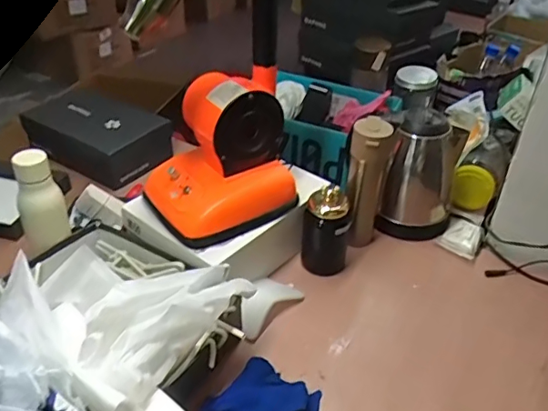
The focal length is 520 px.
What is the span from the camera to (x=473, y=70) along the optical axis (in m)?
1.19

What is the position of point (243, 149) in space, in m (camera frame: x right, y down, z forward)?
(-0.047, -0.085, 0.788)

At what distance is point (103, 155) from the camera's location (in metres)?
1.03

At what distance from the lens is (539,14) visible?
5.364 feet

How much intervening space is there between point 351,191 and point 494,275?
0.28 m

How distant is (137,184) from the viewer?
1.06 meters

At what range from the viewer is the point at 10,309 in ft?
2.06

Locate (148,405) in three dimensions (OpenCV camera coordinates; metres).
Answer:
(-0.139, 0.223, 0.574)

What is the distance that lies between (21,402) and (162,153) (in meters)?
0.69

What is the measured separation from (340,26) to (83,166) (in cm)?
69.3

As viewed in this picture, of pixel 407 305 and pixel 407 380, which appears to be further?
pixel 407 305

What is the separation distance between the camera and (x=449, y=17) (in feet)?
5.45

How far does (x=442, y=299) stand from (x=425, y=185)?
240mm

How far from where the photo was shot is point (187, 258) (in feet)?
2.52

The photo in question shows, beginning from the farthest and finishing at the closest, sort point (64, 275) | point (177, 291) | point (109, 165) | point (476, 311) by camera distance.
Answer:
point (109, 165) → point (476, 311) → point (64, 275) → point (177, 291)

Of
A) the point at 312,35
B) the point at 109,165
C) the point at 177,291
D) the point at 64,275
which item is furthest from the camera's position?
the point at 312,35

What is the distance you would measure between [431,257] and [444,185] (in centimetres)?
15.4

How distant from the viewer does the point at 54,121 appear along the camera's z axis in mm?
1099

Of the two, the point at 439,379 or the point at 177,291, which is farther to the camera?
the point at 439,379

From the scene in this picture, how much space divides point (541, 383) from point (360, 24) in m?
0.86

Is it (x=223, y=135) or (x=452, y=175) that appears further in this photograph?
(x=452, y=175)

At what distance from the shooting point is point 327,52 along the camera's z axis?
121.5cm

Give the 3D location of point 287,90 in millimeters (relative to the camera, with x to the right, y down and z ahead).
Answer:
(29, -255, 1144)
